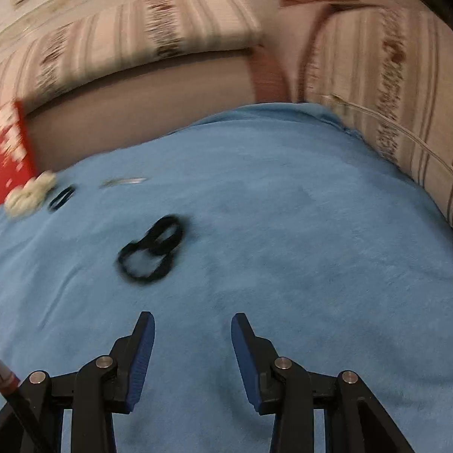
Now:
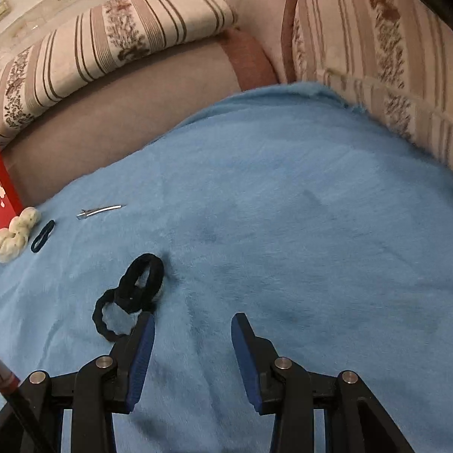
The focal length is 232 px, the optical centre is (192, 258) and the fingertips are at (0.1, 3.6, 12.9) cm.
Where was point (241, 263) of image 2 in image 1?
[248, 237]
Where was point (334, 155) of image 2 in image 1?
[331, 166]
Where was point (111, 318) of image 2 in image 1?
[132, 265]
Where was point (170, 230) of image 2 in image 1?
[191, 200]
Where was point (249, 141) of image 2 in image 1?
[263, 143]
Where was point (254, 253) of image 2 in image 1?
[260, 231]
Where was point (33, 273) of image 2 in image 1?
[51, 227]
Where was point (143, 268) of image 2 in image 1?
[164, 228]
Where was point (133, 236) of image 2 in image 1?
[156, 202]
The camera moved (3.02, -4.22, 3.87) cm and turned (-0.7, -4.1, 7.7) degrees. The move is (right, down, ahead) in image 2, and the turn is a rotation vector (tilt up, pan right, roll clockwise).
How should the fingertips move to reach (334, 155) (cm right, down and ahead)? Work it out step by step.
Same point in image 1: (331, 166)
Lens distortion: too large to triangulate
Depth by eye ≈ 19.8 cm
Right of the camera ≈ 15.4 cm
Down from the camera ≈ -11.1 cm
Offset = (right, down, depth) - fingertips = (15.4, -11.1, 19.8) - (0.1, 3.6, 12.9) = (15.3, -14.7, 6.9) cm
Between the fingers? no
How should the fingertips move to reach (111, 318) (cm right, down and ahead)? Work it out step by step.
Same point in image 1: (132, 265)
Lens distortion: too large to triangulate
Depth by eye ≈ 18.5 cm
Right of the camera ≈ -6.9 cm
Down from the camera ≈ 5.2 cm
Offset = (right, down, depth) - fingertips = (-6.9, 5.2, 18.5) - (0.1, 3.6, 12.9) = (-7.0, 1.6, 5.6) cm
Between the fingers? no
